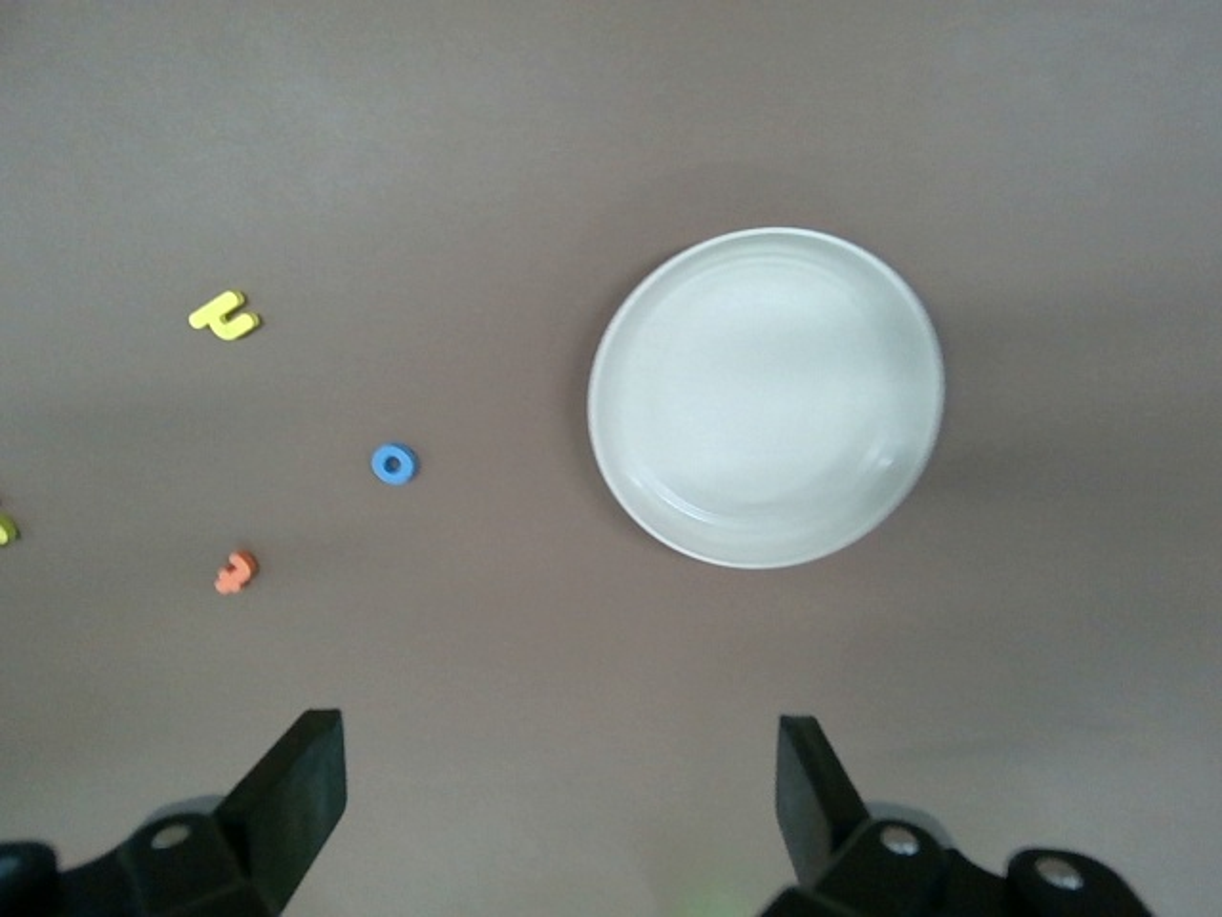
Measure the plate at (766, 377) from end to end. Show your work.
True size ~ 19.7 cm
Edge pixels: (589, 397), (942, 397)
Size in the image = 942 - 589 = 353 px
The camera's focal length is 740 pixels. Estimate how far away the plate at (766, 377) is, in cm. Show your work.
Distance = focal length * true size / size in the image = 740 * 19.7 / 353 = 41.3 cm
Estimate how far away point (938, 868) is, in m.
0.099
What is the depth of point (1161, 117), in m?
0.386
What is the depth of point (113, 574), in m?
0.491
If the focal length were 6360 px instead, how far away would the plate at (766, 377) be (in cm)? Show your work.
Distance = focal length * true size / size in the image = 6360 * 19.7 / 353 = 354.9 cm
